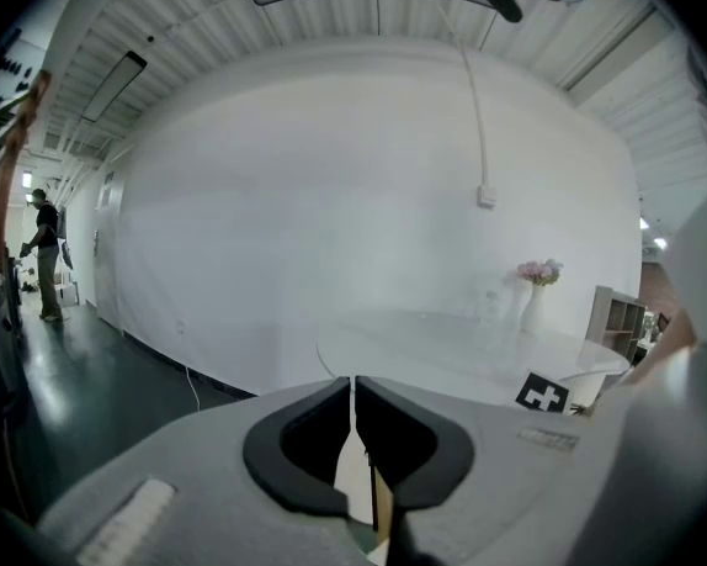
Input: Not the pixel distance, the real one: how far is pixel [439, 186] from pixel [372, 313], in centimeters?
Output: 67.5 centimetres
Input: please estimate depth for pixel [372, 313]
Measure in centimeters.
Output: 83.7 centimetres
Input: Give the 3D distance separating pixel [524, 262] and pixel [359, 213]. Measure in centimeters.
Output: 87.0 centimetres
